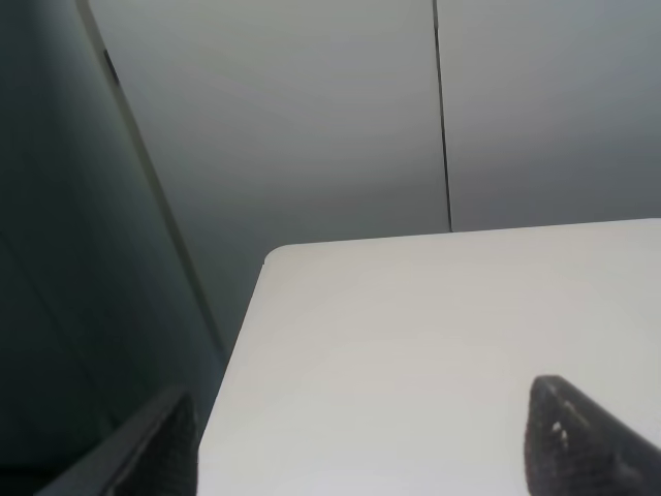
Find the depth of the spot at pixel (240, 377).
approx. 63.8 cm

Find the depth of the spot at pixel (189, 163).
approx. 90.7 cm

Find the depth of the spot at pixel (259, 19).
approx. 77.9 cm

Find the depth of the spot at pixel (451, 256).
approx. 75.3 cm

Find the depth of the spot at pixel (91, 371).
approx. 115.7 cm

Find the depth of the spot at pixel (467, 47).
approx. 77.5 cm

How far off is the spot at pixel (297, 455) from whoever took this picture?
approx. 55.3 cm

